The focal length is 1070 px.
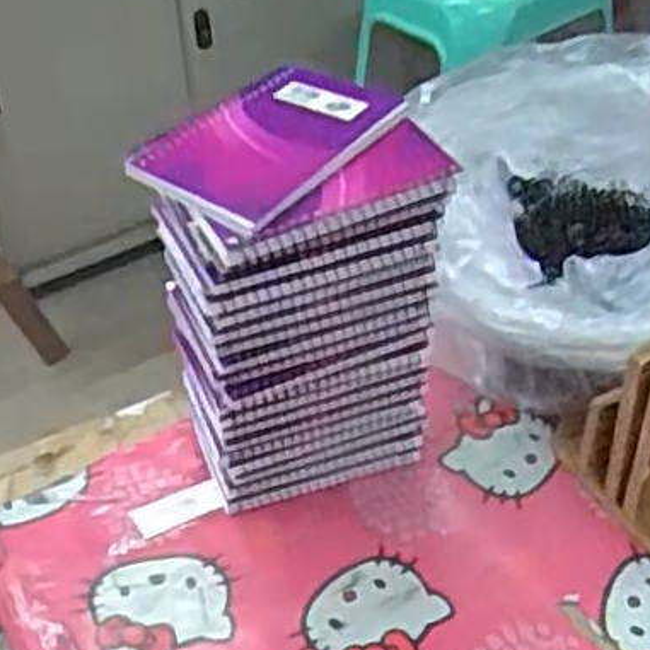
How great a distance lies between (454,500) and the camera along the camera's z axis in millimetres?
665

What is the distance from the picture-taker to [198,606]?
0.61 metres

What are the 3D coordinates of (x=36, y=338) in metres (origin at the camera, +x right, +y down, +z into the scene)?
(-0.475, 0.025, 1.798)

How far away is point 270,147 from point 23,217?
1.42m

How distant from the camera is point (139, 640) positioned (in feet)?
1.95

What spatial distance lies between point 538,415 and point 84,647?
32.8cm

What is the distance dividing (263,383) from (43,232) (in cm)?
138.9

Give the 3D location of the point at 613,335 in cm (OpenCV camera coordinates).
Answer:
(16.2, 0.6, 60.4)

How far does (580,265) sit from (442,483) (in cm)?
16.1

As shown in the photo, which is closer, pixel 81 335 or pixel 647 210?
pixel 647 210

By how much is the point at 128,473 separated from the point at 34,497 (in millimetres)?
60

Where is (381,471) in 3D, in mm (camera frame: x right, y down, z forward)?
(36, 94, 685)

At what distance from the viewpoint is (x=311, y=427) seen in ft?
2.11

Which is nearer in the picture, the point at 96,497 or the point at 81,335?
the point at 96,497

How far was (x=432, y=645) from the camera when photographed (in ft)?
1.91

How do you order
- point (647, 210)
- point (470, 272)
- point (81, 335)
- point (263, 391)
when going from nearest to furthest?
point (263, 391) → point (470, 272) → point (647, 210) → point (81, 335)

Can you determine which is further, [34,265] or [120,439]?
[34,265]

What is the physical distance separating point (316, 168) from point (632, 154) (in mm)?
313

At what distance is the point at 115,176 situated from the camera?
72.26 inches

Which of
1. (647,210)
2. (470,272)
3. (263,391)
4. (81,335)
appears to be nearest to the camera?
(263,391)

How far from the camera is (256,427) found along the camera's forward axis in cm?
62.4

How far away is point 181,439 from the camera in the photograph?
714mm

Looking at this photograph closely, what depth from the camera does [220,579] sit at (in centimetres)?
62.6
